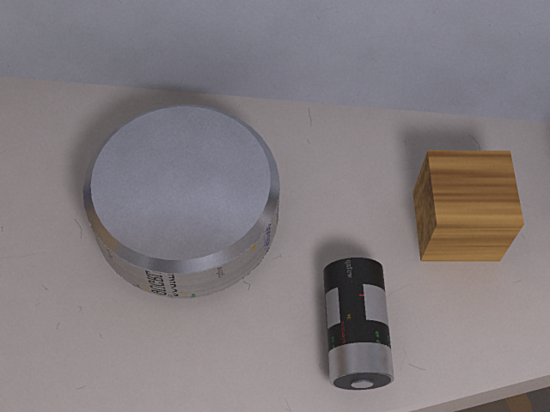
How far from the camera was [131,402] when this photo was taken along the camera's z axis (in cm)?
32.4

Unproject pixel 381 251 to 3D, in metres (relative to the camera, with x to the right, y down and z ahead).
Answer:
(0.049, 0.021, 0.360)

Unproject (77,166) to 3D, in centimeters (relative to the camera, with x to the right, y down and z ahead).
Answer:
(-9.6, -1.9, 37.9)

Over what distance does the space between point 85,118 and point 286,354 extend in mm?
158

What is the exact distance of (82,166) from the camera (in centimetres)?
37.8

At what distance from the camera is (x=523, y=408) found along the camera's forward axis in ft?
3.318

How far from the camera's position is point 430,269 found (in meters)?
0.356

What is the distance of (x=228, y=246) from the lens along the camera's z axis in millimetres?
320

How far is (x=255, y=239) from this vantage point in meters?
0.326

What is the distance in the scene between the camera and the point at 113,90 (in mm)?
401

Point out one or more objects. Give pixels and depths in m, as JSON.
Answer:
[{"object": "block", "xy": [467, 205], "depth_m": 0.330}, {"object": "can", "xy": [183, 200], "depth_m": 0.331}]

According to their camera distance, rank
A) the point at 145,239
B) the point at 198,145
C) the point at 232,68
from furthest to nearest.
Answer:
the point at 232,68 → the point at 198,145 → the point at 145,239

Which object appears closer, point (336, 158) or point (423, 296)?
point (423, 296)

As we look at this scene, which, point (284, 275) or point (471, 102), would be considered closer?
point (284, 275)

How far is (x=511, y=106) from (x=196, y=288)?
0.182 metres

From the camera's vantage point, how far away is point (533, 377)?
33.4 centimetres

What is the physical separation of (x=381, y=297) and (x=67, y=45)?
19.2 centimetres

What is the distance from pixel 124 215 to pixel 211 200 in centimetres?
3.7
